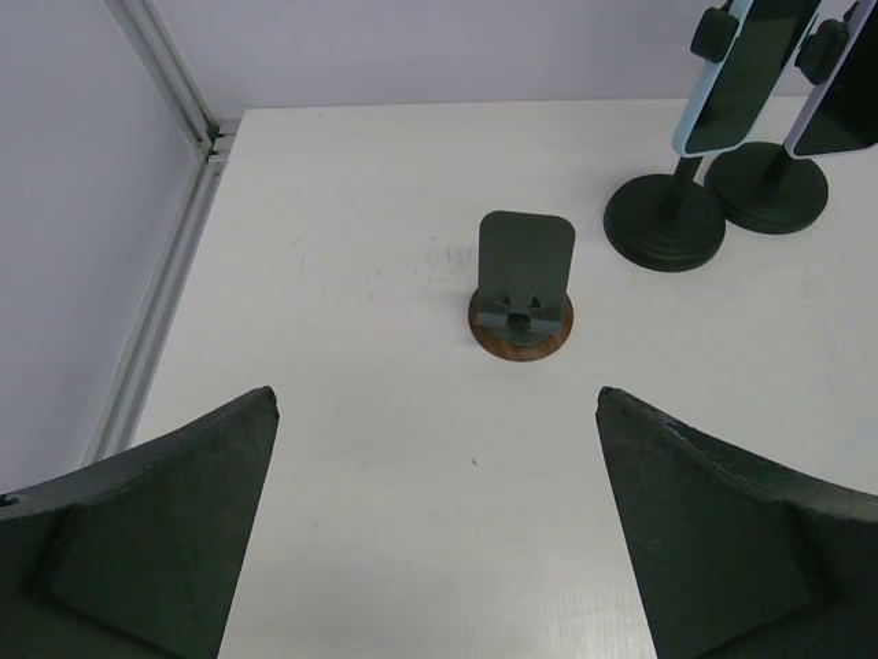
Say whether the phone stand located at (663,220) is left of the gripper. nope
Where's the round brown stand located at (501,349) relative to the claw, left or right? right
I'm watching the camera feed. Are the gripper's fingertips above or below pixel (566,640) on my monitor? above
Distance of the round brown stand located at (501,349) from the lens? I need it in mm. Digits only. 470
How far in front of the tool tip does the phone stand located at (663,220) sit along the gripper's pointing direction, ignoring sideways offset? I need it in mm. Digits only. 328
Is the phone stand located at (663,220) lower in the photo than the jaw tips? nope
